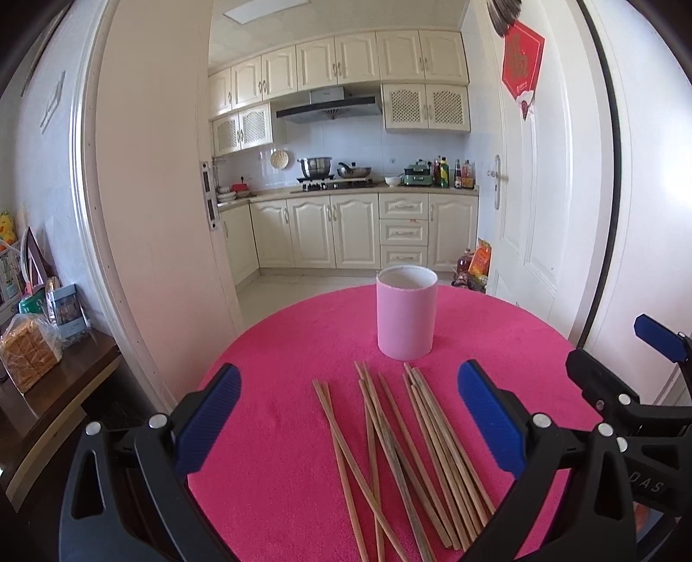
<question>What distance is the upright pink cup at pixel 405,311 from the camera at? Tell me briefly.</question>
<answer>0.31 metres.</answer>
<question>Is point 348,343 nearer to the point the photo was taken from than the round pink table at pixel 276,432? Write 1 for yes and 0 for no.</question>
<answer>0</answer>
<question>Tell me if the chopsticks at pixel 408,442 is farther away than point 341,260. Write 1 for yes and 0 for no.</question>
<answer>0</answer>
<question>How far is it from the chopsticks at pixel 408,442 over to the round pink table at pixel 276,432? Answer in a sentence.</question>
<answer>They're about 0.14 metres apart.</answer>
<question>Where along the depth axis is point 257,202, counting from the camera? Tell me briefly.</question>
<answer>Somewhere near 2.27 metres.</answer>
<question>Report the depth value at point 434,238. Answer in a sentence.</question>
<answer>I'd estimate 2.07 metres.</answer>
<question>Roughly how far is the upright pink cup at pixel 405,311 from point 434,238 in the actual scene? Tell me briefly.</question>
<answer>Roughly 1.91 metres.</answer>
<question>Would you say point 330,109 sits under 0.8 metres away from the camera? Write 1 for yes and 0 for no.</question>
<answer>0</answer>
